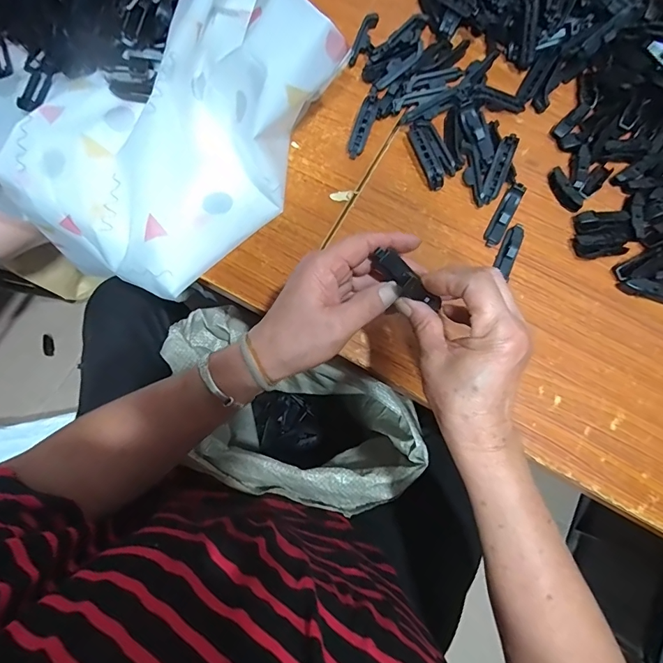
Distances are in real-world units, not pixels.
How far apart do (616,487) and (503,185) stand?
32.0cm

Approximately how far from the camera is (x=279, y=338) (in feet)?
0.942

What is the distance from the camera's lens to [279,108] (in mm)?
371

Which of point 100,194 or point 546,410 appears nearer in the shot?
point 546,410

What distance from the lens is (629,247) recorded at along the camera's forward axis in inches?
17.06

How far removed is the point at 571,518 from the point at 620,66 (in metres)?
0.870

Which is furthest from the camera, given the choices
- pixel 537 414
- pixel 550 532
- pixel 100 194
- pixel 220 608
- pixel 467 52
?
pixel 467 52

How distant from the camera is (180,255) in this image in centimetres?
41.5

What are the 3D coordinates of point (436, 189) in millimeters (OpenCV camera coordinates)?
(115, -156, 446)

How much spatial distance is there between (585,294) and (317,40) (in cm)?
35.4

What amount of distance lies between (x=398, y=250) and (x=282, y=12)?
8.85 inches

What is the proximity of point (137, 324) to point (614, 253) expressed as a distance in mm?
554

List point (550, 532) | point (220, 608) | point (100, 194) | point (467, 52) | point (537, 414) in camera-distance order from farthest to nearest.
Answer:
point (467, 52)
point (100, 194)
point (537, 414)
point (550, 532)
point (220, 608)

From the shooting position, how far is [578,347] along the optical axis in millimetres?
412

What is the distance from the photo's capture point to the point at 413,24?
0.467m

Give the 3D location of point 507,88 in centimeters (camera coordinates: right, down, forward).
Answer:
(20.6, -28.5, 47.7)

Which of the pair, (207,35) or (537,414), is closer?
(537,414)

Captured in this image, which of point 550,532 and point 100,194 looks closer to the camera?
point 550,532

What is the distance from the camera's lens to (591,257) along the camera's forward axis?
1.400 ft

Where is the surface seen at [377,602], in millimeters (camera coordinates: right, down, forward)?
(31, 186, 279)

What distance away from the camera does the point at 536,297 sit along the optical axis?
42.3 cm

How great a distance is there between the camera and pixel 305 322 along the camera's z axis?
282 mm

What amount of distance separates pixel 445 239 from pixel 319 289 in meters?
0.210
